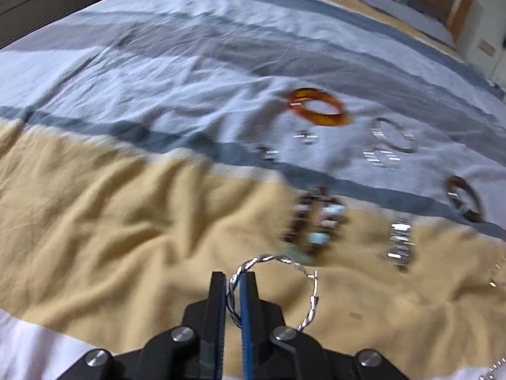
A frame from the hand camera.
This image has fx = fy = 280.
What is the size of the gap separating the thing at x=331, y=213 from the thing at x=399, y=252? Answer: 5.4 cm
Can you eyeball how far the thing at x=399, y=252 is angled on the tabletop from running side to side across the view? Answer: 66°
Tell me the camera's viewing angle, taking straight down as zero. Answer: 41°
